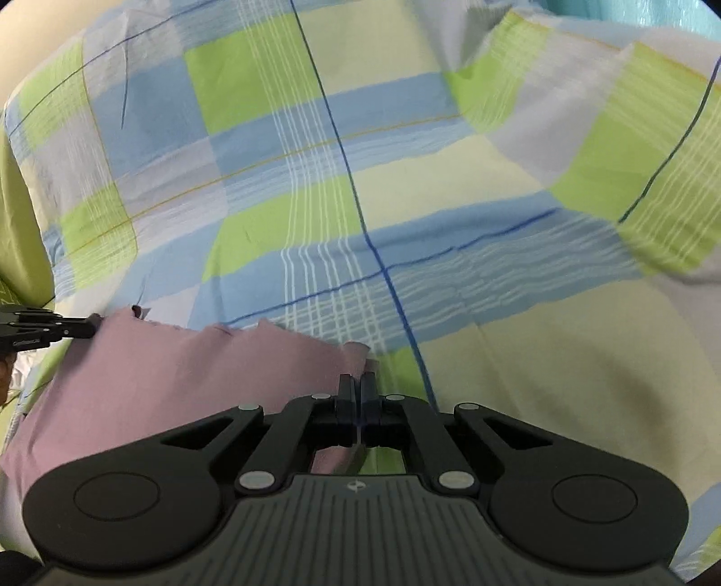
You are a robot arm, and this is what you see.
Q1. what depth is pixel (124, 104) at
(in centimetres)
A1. That's 34.4 centimetres.

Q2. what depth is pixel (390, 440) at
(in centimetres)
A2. That's 9.4 centimetres.

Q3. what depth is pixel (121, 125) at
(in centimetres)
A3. That's 36.0 centimetres.

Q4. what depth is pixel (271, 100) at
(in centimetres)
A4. That's 39.9 centimetres.

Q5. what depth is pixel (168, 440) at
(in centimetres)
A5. That's 6.4 centimetres.

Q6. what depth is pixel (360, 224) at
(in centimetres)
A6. That's 29.7 centimetres.

